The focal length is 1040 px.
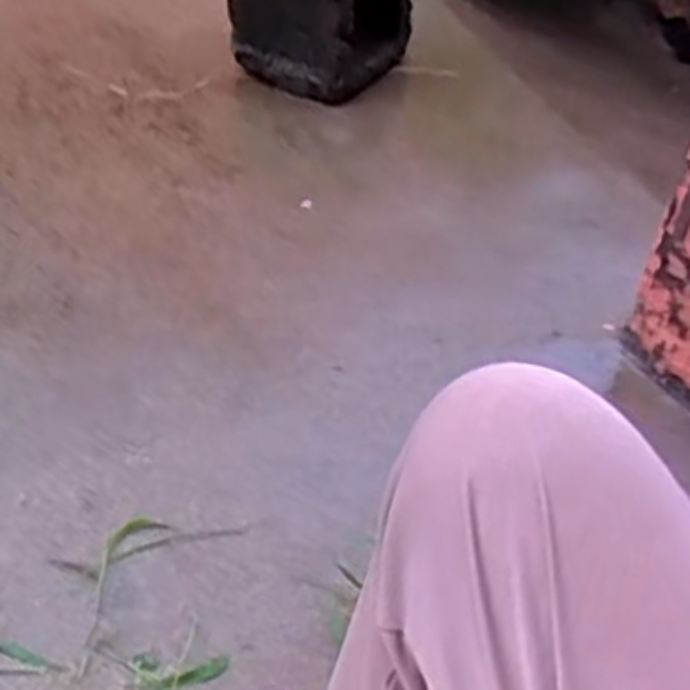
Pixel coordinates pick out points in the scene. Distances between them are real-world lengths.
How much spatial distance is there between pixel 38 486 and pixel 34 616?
0.14m

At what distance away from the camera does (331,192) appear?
4.437ft

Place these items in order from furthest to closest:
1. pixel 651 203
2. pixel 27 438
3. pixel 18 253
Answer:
1. pixel 651 203
2. pixel 18 253
3. pixel 27 438

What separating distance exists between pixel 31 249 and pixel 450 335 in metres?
0.50

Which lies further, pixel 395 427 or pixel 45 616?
pixel 395 427

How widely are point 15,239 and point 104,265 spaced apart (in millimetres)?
115

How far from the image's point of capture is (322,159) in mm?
1425

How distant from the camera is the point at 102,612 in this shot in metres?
0.82

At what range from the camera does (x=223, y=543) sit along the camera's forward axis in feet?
2.89

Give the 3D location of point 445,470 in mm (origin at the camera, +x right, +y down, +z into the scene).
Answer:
(37, 47, 387)

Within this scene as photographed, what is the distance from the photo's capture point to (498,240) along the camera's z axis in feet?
4.44

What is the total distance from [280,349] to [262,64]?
2.200 ft

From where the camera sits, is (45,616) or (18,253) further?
(18,253)

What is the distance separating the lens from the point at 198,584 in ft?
2.77

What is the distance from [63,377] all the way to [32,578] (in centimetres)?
25.3

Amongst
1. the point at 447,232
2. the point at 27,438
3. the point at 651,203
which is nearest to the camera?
the point at 27,438

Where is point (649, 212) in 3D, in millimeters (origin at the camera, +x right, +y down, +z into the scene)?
(428, -186, 1460)

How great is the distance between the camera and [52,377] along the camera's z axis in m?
1.03

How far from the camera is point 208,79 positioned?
63.20 inches

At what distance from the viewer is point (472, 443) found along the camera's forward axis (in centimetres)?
38.5

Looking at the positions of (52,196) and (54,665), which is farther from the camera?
(52,196)

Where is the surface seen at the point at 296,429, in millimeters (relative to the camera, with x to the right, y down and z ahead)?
(-47, 81, 1001)

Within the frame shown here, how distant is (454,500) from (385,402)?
657 mm
